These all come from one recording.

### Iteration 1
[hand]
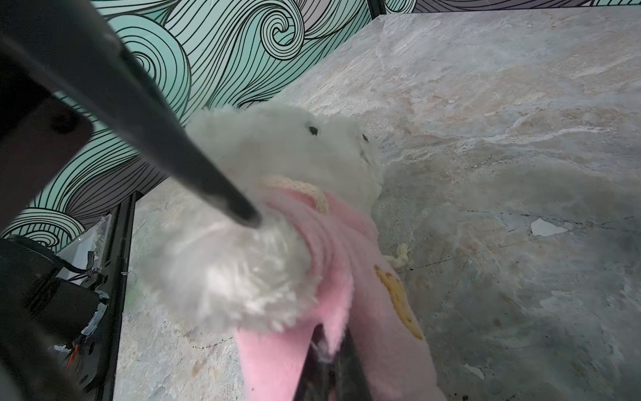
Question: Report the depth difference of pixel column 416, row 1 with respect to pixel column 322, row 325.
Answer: 47.7 cm


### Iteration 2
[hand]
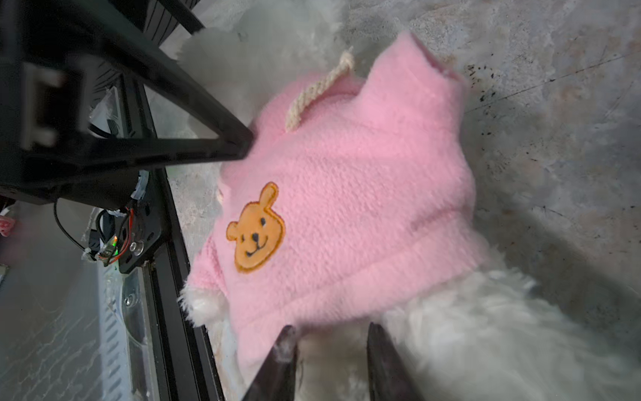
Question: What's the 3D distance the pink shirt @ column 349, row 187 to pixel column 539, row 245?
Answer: 11.7 cm

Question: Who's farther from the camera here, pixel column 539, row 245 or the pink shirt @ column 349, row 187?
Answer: Pixel column 539, row 245

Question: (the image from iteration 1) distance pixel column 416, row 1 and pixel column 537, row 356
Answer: 66.1 cm


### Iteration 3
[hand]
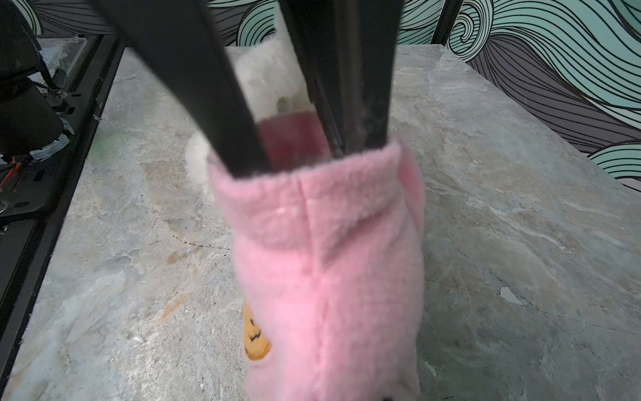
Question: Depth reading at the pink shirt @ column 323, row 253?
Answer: 5.6 cm

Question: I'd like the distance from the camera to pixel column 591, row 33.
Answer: 39.9 cm

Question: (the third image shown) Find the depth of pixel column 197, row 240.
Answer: 25.4 cm


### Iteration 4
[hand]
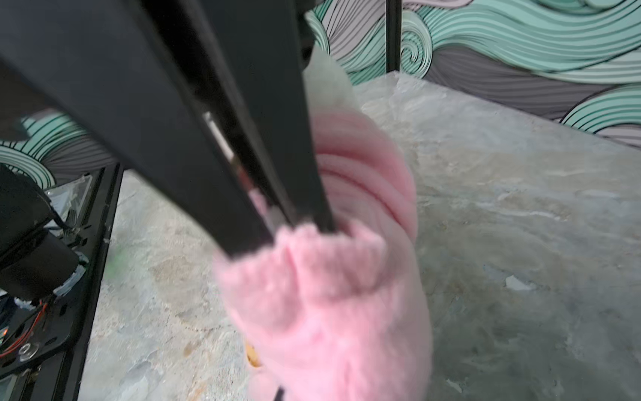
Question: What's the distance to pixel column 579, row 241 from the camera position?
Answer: 25.9 cm

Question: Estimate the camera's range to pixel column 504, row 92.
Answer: 50.6 cm

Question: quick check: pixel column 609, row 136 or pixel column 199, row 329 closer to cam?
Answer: Pixel column 199, row 329

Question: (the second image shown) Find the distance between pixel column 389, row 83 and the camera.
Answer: 9.3 cm

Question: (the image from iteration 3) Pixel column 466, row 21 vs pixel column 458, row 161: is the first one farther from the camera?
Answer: Yes

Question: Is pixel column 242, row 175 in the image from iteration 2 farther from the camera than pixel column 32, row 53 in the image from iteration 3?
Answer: No

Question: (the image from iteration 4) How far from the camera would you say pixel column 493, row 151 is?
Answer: 38.7 cm

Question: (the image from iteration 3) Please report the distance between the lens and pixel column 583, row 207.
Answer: 32.8 cm

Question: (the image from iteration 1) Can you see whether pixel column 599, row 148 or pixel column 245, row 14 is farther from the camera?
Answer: Pixel column 245, row 14

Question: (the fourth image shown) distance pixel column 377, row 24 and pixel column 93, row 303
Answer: 79.5 cm

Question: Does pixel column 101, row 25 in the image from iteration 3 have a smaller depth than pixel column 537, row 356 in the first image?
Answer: No

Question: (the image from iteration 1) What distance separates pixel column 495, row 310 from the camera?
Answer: 17.1 cm

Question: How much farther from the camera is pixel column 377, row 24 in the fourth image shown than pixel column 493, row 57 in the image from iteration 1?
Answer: 34.3 cm

